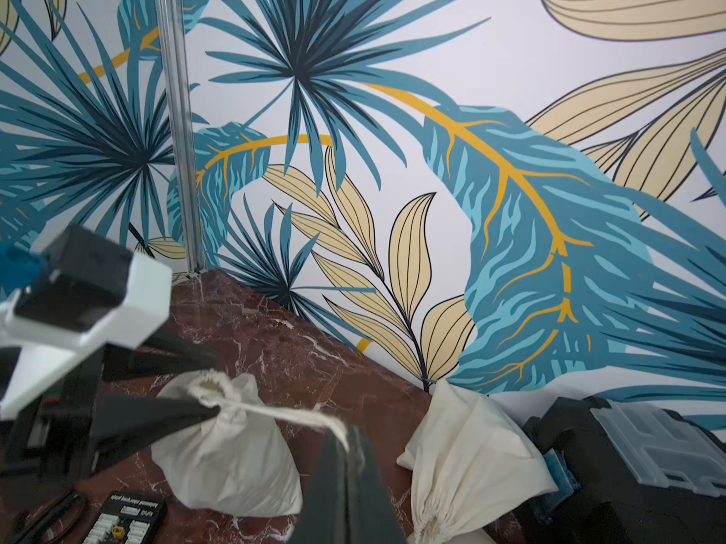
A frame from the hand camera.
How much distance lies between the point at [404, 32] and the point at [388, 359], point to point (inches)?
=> 20.5
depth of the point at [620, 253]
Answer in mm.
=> 408
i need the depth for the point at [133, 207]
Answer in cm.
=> 64.4
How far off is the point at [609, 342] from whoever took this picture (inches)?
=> 17.6
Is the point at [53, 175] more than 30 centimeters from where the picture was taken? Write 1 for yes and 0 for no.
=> 1
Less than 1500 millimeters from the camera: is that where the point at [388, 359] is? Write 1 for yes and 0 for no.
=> 1
